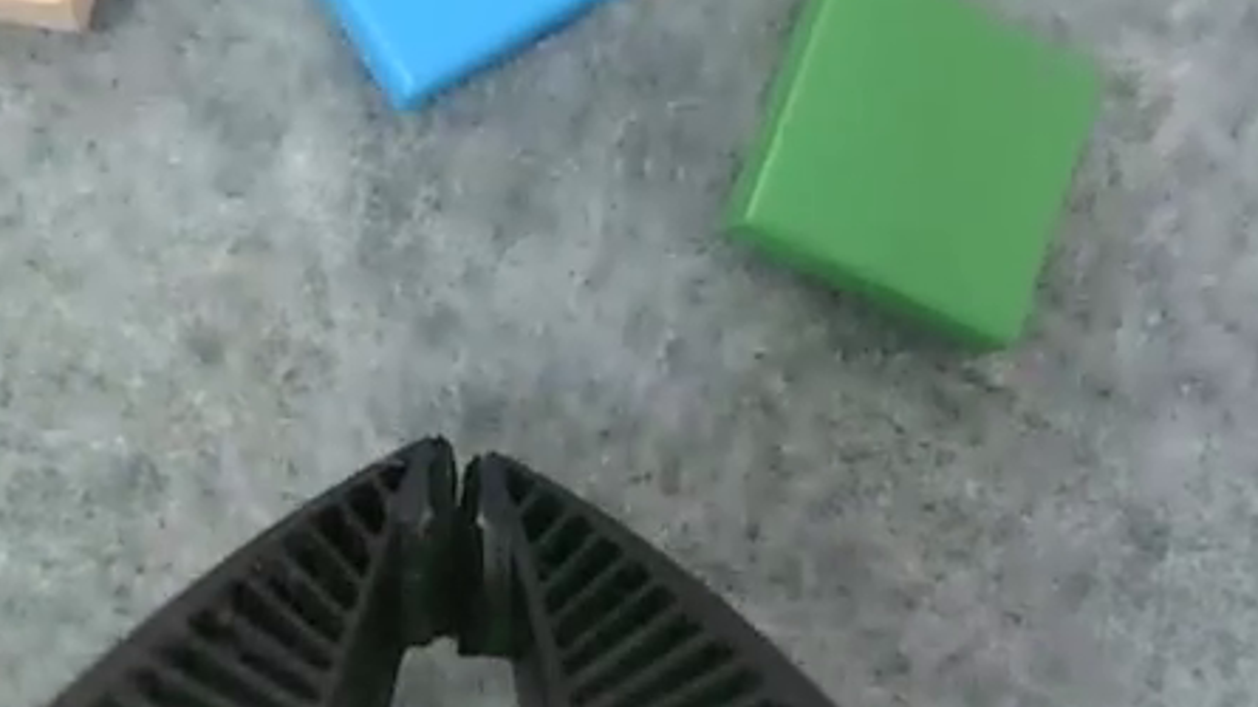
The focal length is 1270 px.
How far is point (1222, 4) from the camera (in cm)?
16.6
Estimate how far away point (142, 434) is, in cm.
13.4
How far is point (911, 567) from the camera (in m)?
0.149
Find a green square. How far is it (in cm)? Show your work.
Location: (908, 168)
Edges: (778, 84), (1057, 208)
Size in the image = sqrt((1057 - 778)^2 + (208 - 84)^2) = 305 px
Physical size: about 3.6 cm
Distance = focal length * physical size / size in the image = 1270 * 3.6 / 305 = 15.0 cm
